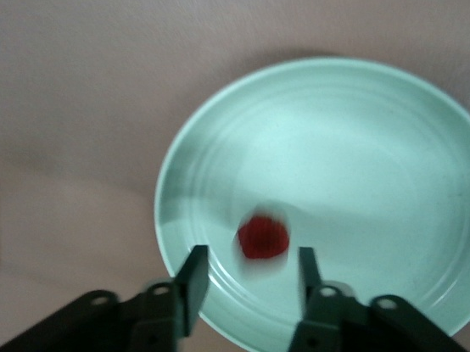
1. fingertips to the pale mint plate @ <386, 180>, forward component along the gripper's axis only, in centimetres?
That'd be 3.2 centimetres.
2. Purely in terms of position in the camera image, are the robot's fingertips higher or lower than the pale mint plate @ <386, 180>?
The robot's fingertips are lower in the camera image.
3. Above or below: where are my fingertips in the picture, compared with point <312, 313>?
The fingertips appear above point <312, 313> in the picture.
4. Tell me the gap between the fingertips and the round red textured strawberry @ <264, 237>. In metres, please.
Close to 0.043 metres.
